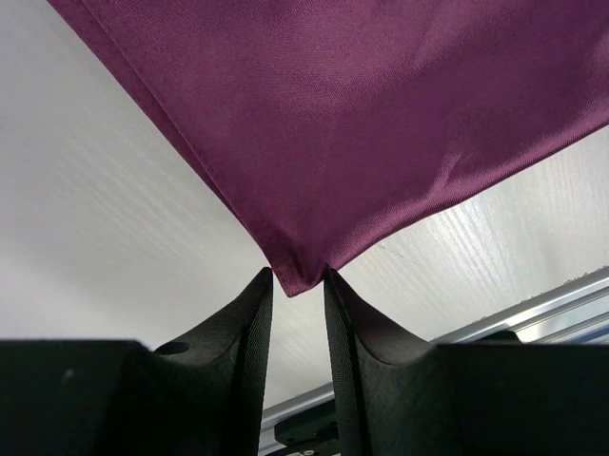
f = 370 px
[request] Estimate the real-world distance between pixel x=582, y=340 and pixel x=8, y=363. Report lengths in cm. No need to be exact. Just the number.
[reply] 33
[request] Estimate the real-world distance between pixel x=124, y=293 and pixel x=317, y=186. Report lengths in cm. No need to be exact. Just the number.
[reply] 12
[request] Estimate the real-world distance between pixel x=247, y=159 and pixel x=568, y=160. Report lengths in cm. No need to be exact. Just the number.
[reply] 14
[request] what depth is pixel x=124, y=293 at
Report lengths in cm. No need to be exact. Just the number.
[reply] 19
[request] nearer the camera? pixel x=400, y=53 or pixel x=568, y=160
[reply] pixel x=400, y=53
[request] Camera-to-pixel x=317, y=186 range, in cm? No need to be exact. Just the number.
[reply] 16
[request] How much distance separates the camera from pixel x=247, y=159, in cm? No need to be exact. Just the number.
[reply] 15
